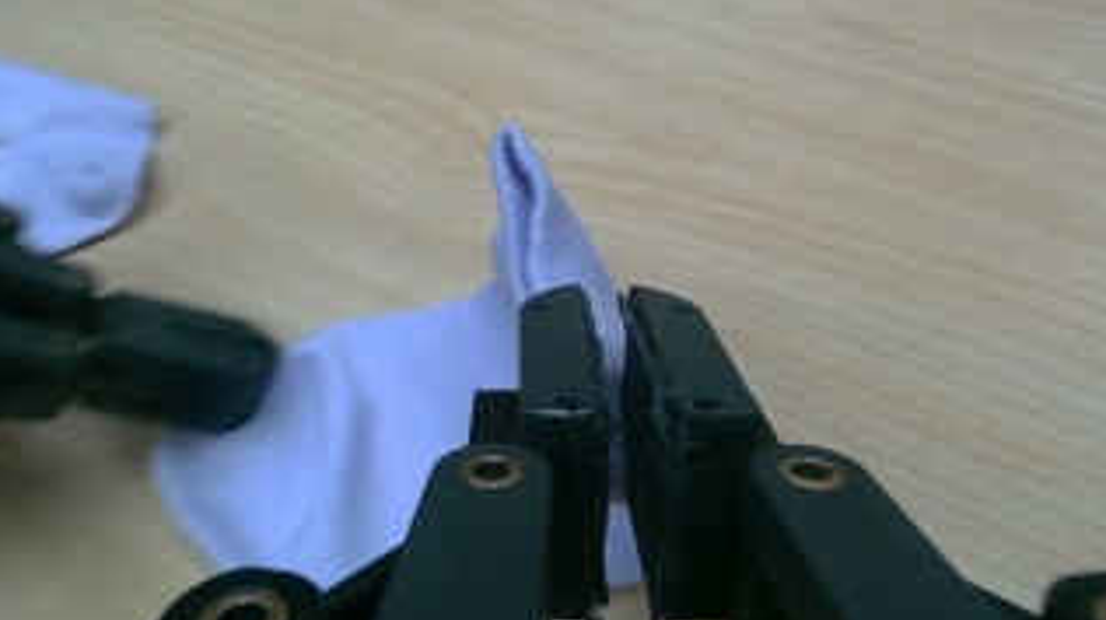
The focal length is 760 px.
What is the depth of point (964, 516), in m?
0.156
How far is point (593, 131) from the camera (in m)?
0.250
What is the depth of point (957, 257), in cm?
20.0
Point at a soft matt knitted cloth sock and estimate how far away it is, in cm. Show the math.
Pixel: (288, 492)
Edge pixels: (221, 565), (582, 234)
Size in pixels = √((582 - 221)² + (565 - 234)²) = 490 px
Real size ≈ 10.7 cm
Depth = focal length · real size / size in pixels = 760 · 10.7 / 490 = 16.6 cm
